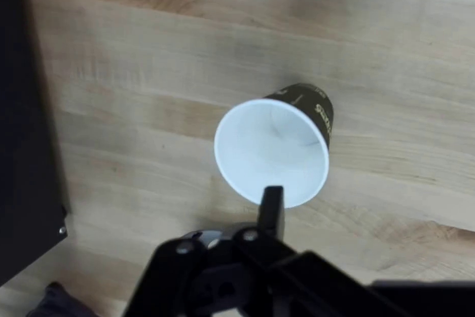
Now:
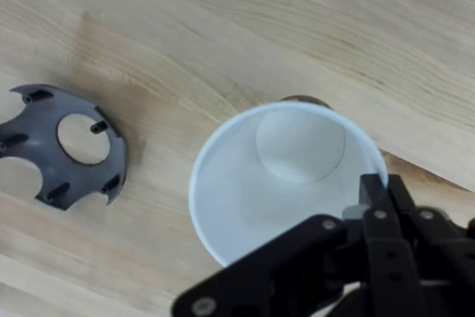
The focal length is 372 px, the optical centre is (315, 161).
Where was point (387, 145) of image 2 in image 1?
[449, 222]
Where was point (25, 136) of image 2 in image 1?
hidden
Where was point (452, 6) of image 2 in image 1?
out of view
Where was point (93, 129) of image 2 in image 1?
hidden
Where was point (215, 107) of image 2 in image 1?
[311, 218]
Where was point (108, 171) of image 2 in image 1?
hidden
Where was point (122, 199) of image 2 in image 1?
hidden
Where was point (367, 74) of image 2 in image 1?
[420, 176]
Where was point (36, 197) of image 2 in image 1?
hidden
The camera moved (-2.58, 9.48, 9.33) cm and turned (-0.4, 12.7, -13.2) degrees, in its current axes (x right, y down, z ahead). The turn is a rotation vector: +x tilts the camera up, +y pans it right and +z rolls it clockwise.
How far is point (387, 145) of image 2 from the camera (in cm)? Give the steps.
In image 1: (449, 222)
Lens distortion: small
With the camera's turn undone = (449, 222) rotated by (0.4, -12.7, 13.2) degrees = (346, 235)
Shift in y = 235 − 145 = 90 px
Pixels from centre = 235 − 161 = 74 px
Depth = (focal length × move down − pixels from centre × move ahead) ÷ shift = (372 × 9.48 − 74 × 9.33) ÷ 90 = (3526.56 − 690.42) ÷ 90 = 2836.14 ÷ 90 = 31.5 cm
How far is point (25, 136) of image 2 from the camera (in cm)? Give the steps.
In image 1: hidden, so can't triangulate
Depth by eye ≈ 33.2 cm
